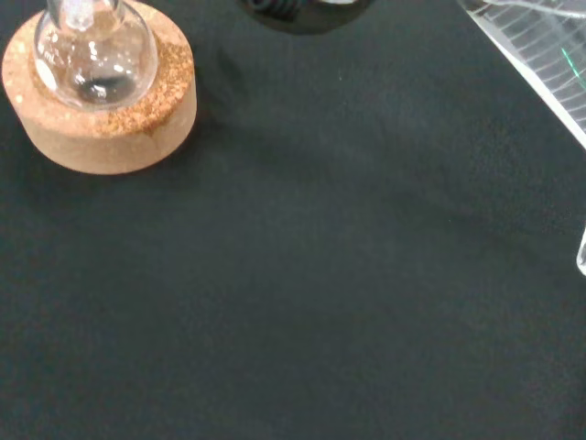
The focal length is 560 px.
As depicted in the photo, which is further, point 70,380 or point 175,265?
point 175,265

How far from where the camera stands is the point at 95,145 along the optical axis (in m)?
0.231

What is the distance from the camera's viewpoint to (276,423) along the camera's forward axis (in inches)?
8.40

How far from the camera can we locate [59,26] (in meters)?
0.215

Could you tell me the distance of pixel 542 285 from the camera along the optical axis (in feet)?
0.839

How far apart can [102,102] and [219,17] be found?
0.332ft

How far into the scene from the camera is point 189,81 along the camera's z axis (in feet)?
0.808

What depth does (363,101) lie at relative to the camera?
28.9cm

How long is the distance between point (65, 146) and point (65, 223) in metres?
0.032

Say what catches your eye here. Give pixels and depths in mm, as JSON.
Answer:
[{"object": "flask", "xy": [92, 54], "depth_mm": 222}]

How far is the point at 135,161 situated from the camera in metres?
0.247

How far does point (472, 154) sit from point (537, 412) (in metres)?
0.124

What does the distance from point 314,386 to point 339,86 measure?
15.3 centimetres

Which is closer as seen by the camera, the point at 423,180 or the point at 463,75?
the point at 423,180

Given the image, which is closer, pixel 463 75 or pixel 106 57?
pixel 106 57

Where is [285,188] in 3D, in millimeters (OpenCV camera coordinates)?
(-5, -15, 260)

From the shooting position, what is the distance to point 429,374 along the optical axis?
23.0 centimetres

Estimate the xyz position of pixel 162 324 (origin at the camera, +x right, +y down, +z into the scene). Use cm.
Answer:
(-5.3, 4.1, 22.4)
